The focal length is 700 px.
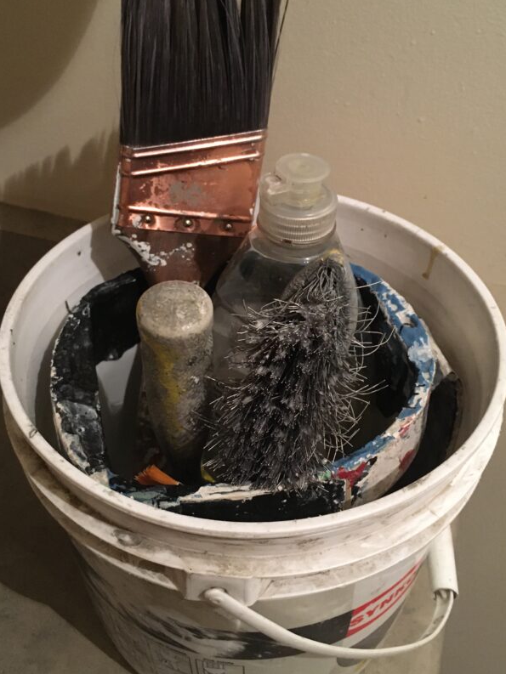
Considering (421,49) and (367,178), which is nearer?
(421,49)

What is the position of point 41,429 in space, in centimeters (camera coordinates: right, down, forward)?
(-15, 6, 48)

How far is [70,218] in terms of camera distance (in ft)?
2.02

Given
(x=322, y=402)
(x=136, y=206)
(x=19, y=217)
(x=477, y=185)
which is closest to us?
(x=322, y=402)

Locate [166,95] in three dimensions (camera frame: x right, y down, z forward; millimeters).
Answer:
(-48, -133, 379)

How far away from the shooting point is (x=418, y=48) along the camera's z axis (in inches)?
17.2

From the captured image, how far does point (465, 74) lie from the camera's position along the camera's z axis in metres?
0.44

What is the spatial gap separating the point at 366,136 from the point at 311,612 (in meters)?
0.32

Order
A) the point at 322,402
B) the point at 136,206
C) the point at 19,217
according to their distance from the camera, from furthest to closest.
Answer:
1. the point at 19,217
2. the point at 136,206
3. the point at 322,402

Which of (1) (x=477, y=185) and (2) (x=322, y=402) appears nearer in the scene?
(2) (x=322, y=402)

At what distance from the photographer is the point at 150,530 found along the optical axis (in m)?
0.33

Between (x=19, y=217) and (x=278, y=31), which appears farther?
(x=19, y=217)

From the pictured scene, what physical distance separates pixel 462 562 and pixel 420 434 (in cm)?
38

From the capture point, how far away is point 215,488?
346 mm

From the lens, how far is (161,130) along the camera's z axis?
389 mm

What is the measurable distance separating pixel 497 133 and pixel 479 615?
49 centimetres

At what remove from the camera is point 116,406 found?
0.53 m

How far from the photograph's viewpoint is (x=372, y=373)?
0.45m

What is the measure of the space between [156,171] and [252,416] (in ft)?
0.51

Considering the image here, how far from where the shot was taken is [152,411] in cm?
42

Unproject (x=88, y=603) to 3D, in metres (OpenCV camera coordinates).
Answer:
(-0.13, 0.21, 0.55)

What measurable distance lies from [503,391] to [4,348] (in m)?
0.28

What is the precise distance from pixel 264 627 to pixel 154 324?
0.53 ft
